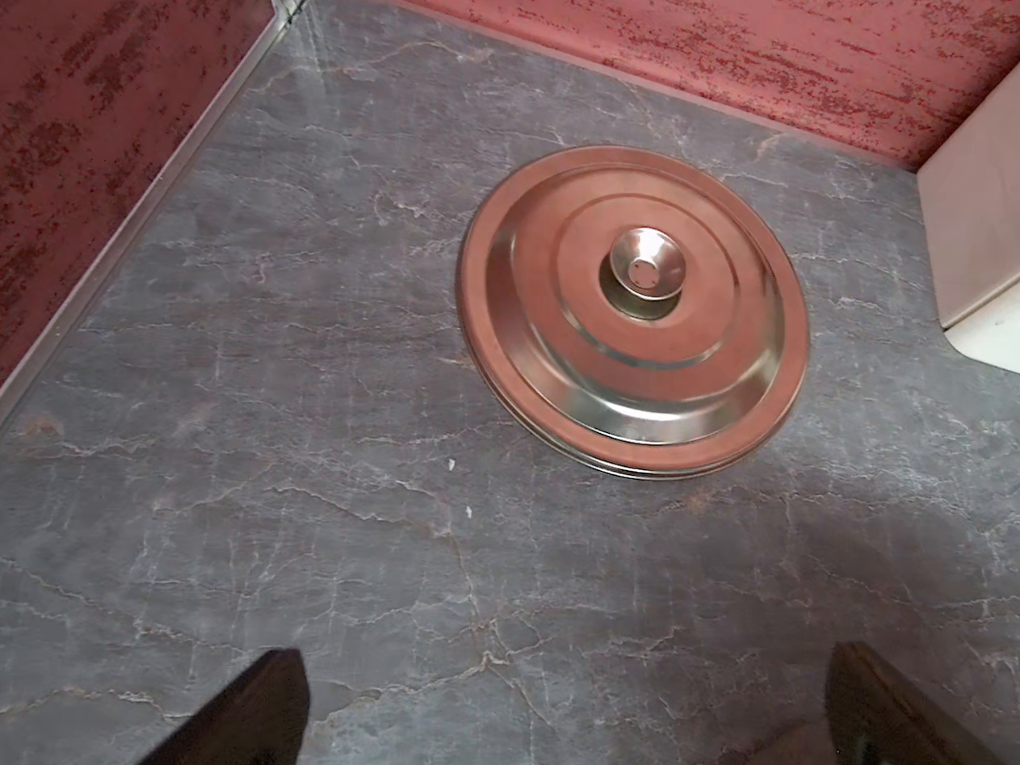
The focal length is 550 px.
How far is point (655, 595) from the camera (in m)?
0.318
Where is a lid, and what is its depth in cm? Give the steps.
Location: (634, 321)
Edges: (472, 224), (794, 398)
Size in pixels = √((794 - 472)² + (398 - 224)²) = 366 px
Physical size ≈ 25.9 cm
Depth = focal length × physical size / size in pixels = 550 × 25.9 / 366 = 38.9 cm
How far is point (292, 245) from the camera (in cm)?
37.3
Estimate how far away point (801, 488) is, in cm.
36.3
